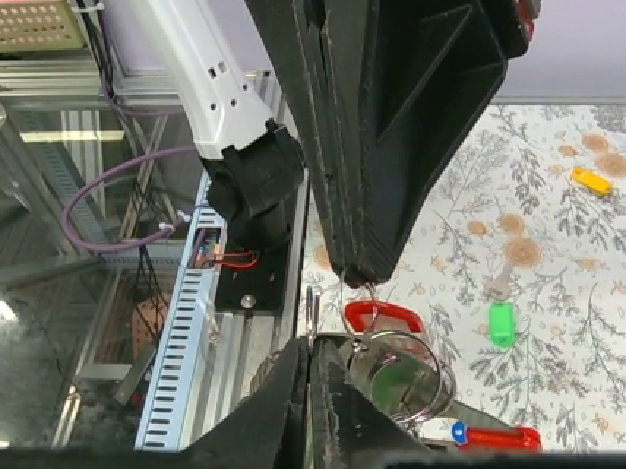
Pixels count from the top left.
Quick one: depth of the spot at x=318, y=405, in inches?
Depth: 3.8 inches.
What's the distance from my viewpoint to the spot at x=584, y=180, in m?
It's about 0.662 meters away.
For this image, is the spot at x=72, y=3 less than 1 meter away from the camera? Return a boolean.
True
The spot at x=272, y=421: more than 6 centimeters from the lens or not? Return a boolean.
True
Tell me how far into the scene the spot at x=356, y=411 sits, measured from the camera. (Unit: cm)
Looks like 9.3 centimeters.
